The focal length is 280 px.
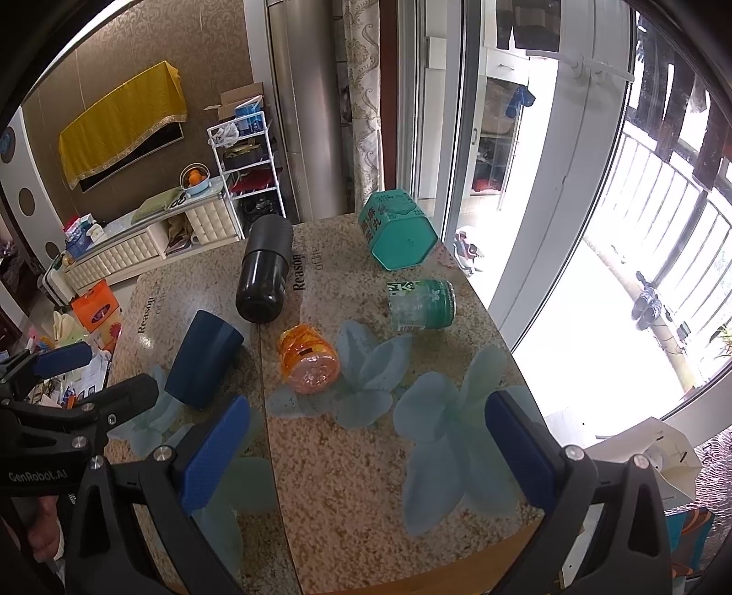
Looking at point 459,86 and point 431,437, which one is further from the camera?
point 459,86

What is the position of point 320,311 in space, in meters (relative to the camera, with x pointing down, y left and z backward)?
(-0.001, 0.069, -0.400)

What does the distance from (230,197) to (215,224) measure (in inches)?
8.03

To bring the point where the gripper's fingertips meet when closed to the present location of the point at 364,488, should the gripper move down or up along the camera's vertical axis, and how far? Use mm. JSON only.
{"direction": "down", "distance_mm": 149}

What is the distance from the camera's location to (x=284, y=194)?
1.605 metres

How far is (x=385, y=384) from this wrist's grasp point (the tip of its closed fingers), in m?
0.208

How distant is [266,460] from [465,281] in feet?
1.243

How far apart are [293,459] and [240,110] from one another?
61.66 inches

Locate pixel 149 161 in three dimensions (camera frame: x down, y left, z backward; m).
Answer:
(-1.040, 1.517, -1.280)

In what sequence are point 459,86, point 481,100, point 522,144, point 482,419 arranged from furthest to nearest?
point 522,144
point 481,100
point 459,86
point 482,419

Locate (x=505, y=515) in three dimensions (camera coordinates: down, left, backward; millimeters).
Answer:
(222, -149, -220)

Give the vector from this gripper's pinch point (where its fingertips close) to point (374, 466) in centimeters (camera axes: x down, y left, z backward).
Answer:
(12.9, -0.5, -14.1)

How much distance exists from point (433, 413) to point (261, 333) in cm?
25.5

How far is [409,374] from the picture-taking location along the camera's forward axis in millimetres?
336

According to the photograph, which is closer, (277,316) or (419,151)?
(277,316)

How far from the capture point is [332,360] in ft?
0.989

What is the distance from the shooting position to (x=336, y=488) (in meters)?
0.255

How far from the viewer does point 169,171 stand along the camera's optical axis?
140.8 cm

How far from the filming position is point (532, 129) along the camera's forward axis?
123.6 cm

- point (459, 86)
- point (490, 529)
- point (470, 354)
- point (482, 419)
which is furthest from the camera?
point (459, 86)

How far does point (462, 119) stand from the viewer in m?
0.782

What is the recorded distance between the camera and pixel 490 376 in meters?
0.328

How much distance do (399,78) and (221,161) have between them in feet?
3.468

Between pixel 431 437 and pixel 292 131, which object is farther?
pixel 292 131

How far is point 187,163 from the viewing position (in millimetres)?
1420

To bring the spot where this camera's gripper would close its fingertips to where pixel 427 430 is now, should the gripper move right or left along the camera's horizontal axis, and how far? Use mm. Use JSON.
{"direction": "right", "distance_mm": 65}

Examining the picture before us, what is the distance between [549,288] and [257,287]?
66.3cm
